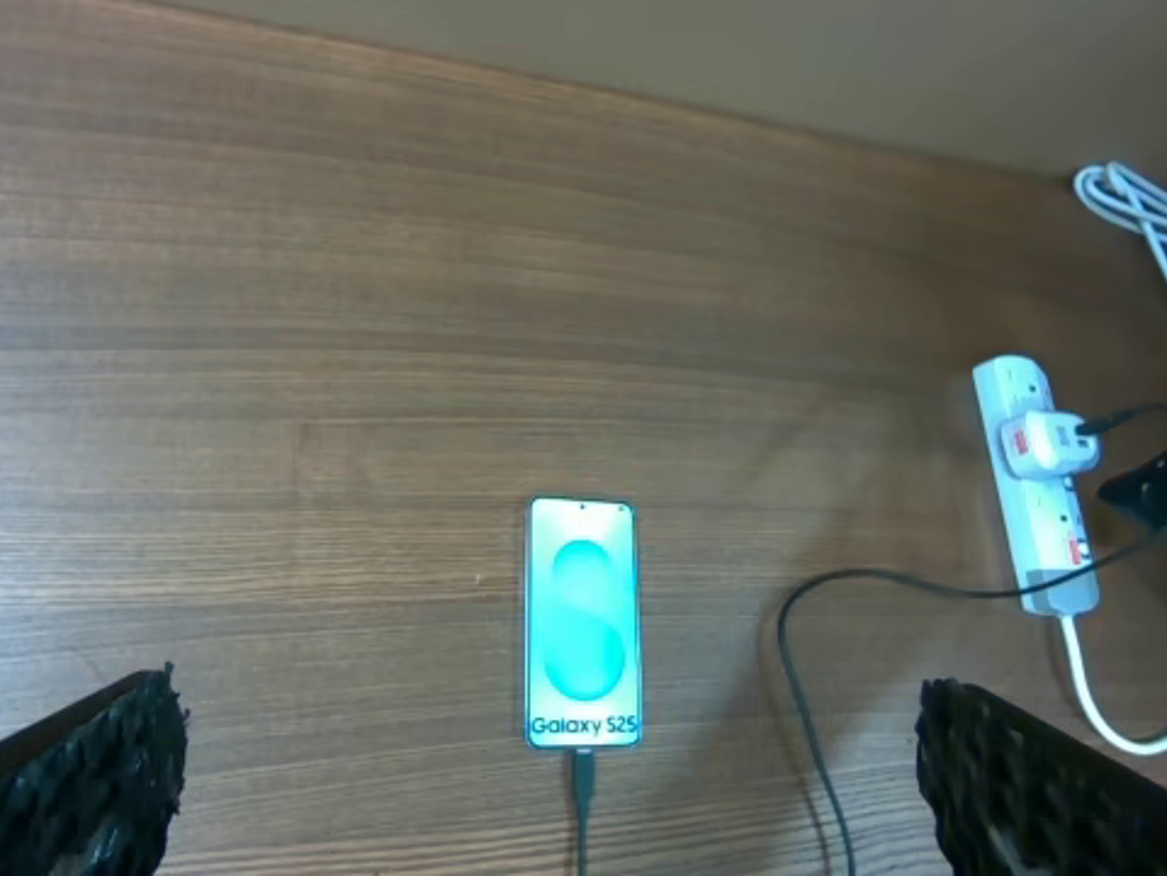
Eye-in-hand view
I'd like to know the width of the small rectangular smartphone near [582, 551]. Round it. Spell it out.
three inches
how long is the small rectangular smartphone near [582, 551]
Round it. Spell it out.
six inches
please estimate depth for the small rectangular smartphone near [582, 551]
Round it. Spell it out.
nineteen inches
